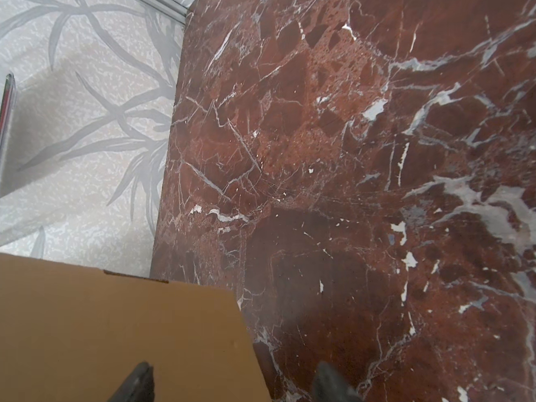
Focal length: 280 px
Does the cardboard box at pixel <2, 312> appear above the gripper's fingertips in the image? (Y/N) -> Y.
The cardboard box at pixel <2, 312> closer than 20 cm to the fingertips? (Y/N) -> Y.
